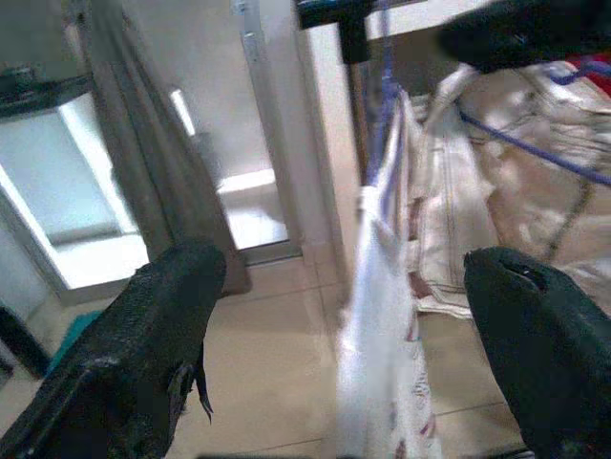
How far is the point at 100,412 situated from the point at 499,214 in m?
0.452

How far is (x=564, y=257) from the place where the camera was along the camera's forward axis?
40.6 centimetres

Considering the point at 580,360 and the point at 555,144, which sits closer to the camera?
the point at 580,360

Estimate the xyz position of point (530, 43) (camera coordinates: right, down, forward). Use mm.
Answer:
(98, -83, 172)

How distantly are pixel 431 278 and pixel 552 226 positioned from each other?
0.459 ft

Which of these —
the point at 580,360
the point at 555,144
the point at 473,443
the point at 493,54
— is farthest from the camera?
the point at 473,443

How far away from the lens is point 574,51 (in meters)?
0.163

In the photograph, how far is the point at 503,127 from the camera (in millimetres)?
387

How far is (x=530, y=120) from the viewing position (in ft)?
1.217

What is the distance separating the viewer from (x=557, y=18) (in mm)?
159

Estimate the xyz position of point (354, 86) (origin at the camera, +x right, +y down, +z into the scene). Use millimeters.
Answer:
(36, -114, 310)

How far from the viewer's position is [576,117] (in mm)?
346

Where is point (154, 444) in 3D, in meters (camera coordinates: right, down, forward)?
(-0.028, 0.038, 0.068)

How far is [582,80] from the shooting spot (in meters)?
0.339

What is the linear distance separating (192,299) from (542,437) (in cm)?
7.0

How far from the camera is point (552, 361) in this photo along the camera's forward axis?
0.217 feet

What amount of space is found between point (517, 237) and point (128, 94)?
0.907 m

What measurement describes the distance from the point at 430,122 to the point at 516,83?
0.086 metres

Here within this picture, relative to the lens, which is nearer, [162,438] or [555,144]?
[162,438]

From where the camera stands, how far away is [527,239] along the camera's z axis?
0.432 m

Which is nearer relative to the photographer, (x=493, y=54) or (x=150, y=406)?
(x=150, y=406)

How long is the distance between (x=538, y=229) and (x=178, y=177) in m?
0.873

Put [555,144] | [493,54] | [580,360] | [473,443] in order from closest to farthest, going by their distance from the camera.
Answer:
[580,360] < [493,54] < [555,144] < [473,443]
